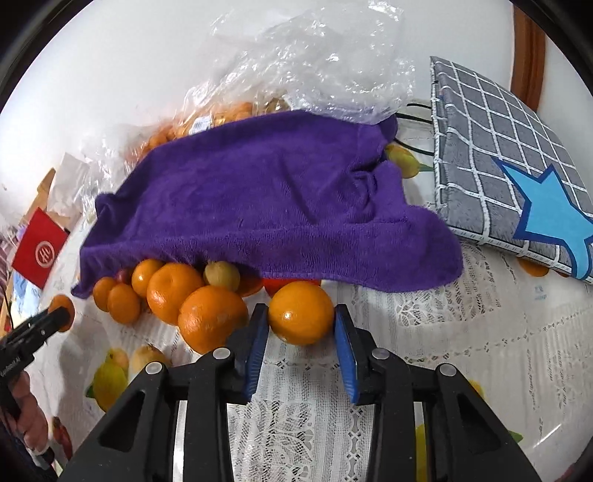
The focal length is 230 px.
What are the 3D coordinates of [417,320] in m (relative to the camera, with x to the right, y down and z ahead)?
(0.068, 0.040, 0.118)

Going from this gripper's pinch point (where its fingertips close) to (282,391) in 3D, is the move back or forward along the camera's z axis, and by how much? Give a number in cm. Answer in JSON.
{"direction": "back", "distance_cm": 1.9}

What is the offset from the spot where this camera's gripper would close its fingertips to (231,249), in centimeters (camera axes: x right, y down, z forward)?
(-4.4, -3.8, 0.8)

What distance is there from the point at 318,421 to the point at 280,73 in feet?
1.322

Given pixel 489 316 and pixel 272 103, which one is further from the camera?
pixel 272 103

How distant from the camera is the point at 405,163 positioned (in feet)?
0.684

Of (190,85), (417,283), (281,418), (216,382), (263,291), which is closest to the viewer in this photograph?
(216,382)

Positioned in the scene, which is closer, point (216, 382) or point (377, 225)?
point (216, 382)

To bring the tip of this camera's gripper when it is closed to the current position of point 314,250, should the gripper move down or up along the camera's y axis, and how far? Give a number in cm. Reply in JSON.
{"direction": "up", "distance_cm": 3.8}

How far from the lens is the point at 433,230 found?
0.115 metres

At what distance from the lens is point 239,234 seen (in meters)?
0.133

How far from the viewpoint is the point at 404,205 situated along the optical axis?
120mm

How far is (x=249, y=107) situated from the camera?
0.319 metres

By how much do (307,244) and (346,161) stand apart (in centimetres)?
12.1

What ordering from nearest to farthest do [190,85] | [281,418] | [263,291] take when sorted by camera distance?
[281,418] → [263,291] → [190,85]

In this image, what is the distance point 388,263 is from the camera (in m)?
0.119

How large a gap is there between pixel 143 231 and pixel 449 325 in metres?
0.290

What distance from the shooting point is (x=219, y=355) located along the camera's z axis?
2.91 inches

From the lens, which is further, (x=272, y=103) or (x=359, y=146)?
(x=272, y=103)

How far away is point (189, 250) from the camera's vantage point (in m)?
0.140

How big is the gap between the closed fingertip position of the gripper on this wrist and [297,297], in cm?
2.7

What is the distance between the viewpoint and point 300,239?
0.413 feet

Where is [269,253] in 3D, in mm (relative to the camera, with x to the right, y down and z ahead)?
(-19, 0, 135)

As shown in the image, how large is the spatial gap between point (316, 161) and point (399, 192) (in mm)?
110

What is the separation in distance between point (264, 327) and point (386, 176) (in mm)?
129

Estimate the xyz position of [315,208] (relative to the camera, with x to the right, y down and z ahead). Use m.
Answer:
(0.011, -0.034, 0.178)

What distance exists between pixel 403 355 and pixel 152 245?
0.597 feet
